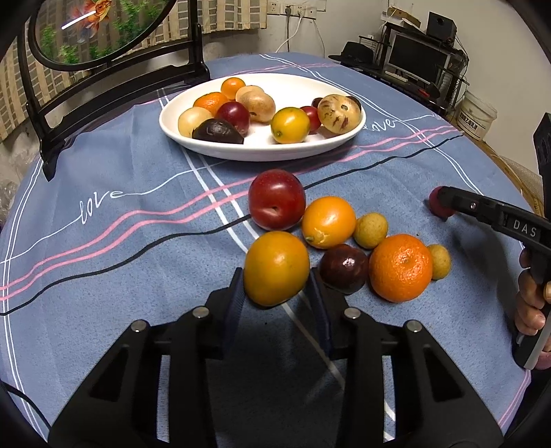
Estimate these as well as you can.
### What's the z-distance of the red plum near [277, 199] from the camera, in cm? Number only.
13.1

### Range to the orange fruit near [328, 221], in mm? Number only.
128

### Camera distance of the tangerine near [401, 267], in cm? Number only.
10.8

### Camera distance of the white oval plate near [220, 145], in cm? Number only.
15.5

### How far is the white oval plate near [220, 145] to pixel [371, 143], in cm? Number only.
18.3

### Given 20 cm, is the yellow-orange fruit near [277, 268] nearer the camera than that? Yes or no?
Yes

